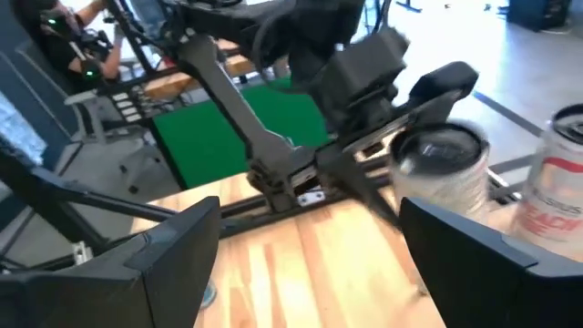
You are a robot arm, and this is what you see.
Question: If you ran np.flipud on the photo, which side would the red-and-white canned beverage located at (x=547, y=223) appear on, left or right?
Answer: right

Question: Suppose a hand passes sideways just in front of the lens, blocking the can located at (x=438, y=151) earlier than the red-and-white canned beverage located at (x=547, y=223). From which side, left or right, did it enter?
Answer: left

